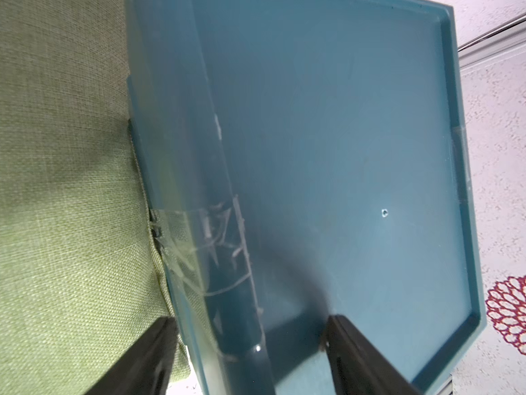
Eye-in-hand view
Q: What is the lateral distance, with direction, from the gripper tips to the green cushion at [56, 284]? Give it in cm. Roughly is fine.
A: 12 cm to the left.
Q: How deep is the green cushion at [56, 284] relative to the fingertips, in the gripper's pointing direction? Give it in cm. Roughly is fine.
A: 4 cm.
